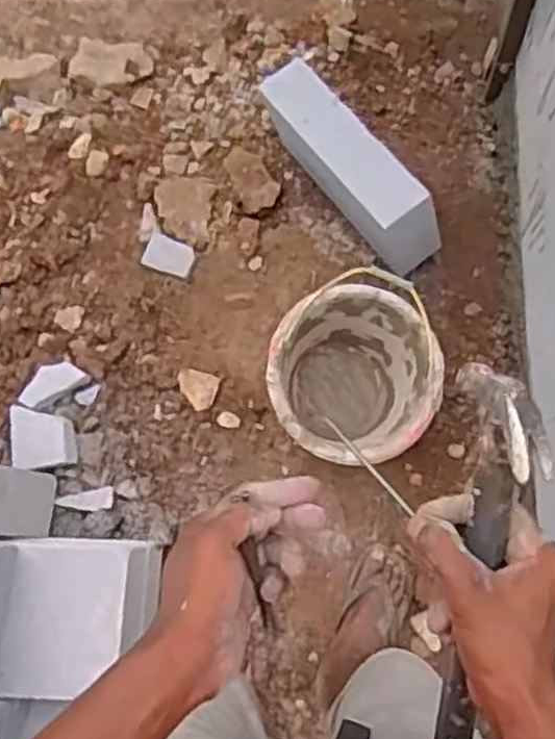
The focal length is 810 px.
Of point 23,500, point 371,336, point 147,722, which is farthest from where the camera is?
point 371,336

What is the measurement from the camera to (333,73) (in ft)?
5.496

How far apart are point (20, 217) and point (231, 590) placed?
1.286m

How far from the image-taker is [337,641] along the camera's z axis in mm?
1366

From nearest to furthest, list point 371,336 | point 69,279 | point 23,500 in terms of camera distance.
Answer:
1. point 23,500
2. point 371,336
3. point 69,279

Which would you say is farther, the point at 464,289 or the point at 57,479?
the point at 464,289

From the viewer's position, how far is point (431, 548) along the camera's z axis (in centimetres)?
47.5

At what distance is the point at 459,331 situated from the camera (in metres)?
1.500

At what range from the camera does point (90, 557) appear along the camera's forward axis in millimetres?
1246

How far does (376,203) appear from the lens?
1310mm

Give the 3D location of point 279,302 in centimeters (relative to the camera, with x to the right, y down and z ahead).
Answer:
(0.6, -12.7, 149.3)

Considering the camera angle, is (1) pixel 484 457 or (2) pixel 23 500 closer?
(1) pixel 484 457

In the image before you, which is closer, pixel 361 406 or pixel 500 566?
pixel 500 566

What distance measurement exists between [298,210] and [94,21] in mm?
702

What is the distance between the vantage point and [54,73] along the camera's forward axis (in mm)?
1745

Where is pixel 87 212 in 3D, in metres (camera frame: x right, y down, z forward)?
(-0.374, -0.315, 1.610)

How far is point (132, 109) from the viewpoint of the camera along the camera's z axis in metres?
1.717

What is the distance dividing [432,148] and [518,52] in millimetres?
249

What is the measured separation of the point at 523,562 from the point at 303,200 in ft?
3.855

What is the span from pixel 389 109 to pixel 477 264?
38.5 centimetres

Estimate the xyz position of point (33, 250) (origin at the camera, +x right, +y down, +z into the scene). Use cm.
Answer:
(-46.9, -23.4, 157.8)

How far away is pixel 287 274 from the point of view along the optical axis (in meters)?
1.516

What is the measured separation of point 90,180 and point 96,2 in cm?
48.1
